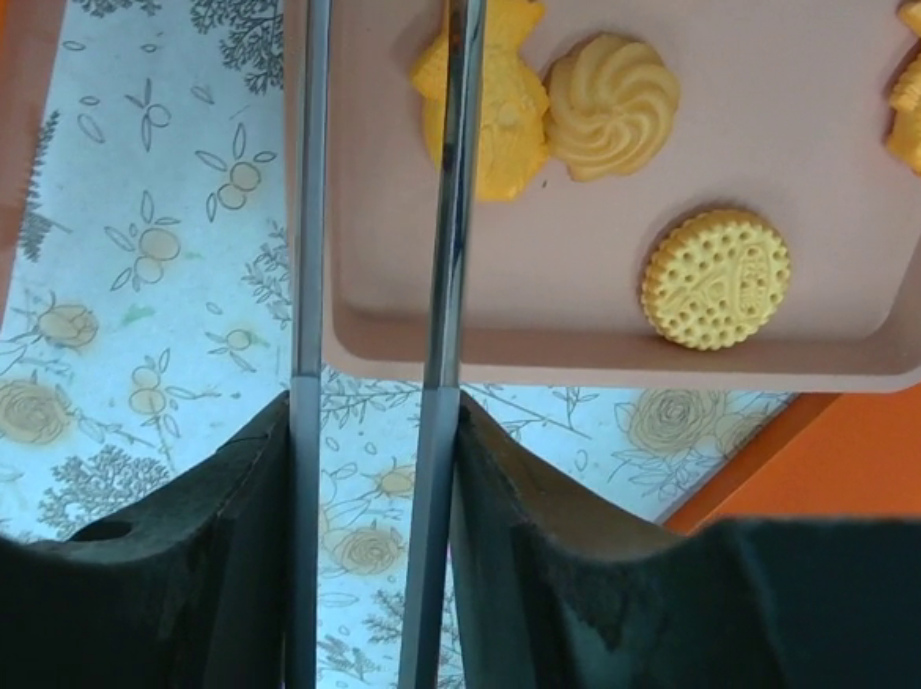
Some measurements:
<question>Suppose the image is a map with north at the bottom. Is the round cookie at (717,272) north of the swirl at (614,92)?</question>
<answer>yes</answer>
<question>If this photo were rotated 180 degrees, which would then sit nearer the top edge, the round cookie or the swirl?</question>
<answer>the round cookie</answer>
